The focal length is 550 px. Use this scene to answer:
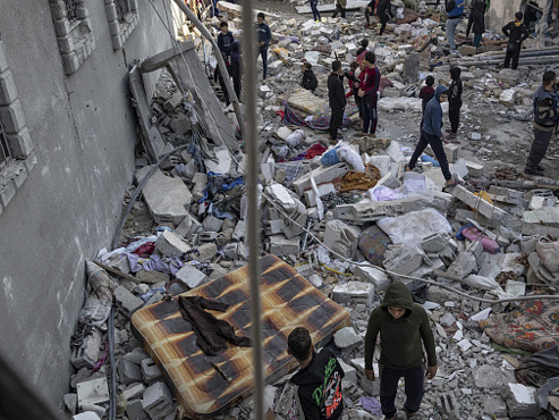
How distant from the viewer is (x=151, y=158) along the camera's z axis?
8.60 metres

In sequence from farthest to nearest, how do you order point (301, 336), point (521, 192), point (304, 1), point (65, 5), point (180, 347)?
point (304, 1) > point (521, 192) > point (65, 5) > point (180, 347) > point (301, 336)

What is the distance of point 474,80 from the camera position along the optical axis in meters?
11.8

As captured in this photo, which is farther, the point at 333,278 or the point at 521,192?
the point at 521,192

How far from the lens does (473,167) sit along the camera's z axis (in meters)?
8.03

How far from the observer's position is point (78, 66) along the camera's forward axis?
20.0 ft

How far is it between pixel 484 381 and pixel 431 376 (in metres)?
0.92

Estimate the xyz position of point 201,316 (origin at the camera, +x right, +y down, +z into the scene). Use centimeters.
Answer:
(-68, 95, 511)

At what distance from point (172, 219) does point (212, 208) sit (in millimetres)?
529

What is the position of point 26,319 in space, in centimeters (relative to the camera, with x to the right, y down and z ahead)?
(-188, 82, 442)

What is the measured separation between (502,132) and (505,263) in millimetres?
4363

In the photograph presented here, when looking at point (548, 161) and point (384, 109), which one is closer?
point (548, 161)

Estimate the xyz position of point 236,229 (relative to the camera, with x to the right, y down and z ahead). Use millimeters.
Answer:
(-509, 244, 6951)

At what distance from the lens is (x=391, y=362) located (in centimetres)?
402

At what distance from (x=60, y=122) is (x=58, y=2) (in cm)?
115

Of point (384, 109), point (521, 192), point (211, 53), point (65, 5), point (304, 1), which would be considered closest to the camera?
point (65, 5)

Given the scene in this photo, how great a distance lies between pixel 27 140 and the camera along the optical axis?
4.74 metres

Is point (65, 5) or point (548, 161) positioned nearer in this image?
point (65, 5)

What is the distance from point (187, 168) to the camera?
823 cm

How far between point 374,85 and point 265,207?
133 inches

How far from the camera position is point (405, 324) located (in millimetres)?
3818

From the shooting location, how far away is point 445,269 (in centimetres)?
601

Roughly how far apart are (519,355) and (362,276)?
1801 mm
